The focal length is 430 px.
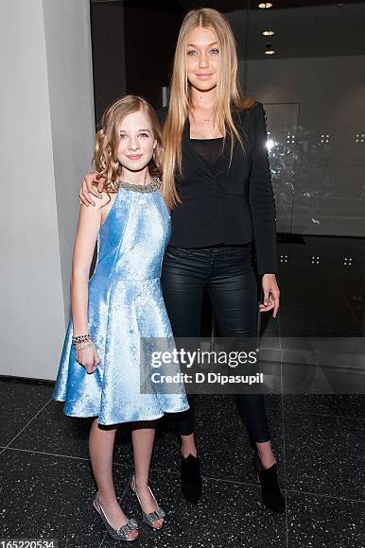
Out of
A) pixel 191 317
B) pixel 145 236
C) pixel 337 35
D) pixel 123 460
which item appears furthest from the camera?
pixel 337 35

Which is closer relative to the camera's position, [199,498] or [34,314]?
[199,498]

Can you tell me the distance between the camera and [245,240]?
160 cm

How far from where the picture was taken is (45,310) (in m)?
2.51

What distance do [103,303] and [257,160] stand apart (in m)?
0.78

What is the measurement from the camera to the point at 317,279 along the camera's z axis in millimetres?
3030

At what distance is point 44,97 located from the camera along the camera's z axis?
2172 mm

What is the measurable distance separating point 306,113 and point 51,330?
2016 mm

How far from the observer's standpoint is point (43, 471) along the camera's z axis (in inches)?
76.6

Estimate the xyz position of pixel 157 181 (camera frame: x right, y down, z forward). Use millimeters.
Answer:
(-88, -325, 1504)

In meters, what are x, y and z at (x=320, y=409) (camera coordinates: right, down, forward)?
(0.78, 0.77, 2.43)

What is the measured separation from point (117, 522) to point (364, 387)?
5.77ft

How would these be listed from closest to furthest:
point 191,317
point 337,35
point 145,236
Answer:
point 145,236 < point 191,317 < point 337,35

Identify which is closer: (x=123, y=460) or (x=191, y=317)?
(x=191, y=317)

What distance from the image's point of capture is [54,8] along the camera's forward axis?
2153 mm

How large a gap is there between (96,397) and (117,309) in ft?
1.05

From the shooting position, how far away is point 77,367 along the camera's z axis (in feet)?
4.79

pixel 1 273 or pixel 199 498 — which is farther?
pixel 1 273

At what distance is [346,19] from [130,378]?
2254 millimetres

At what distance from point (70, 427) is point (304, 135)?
216cm

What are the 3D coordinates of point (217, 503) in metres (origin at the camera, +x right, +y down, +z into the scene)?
(0.14, 0.95, 1.78)

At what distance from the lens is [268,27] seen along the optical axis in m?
2.41

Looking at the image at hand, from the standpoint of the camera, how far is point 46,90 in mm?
2158
